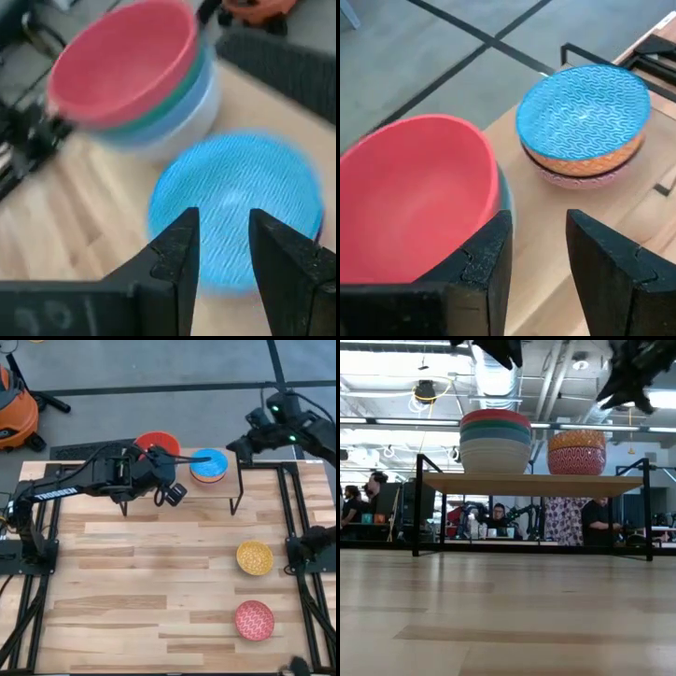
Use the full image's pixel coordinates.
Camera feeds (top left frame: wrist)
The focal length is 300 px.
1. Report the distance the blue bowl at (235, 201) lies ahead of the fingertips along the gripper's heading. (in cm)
10.3 cm in the pointing direction.
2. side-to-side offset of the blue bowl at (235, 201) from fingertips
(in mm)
Probably 18 mm to the right.
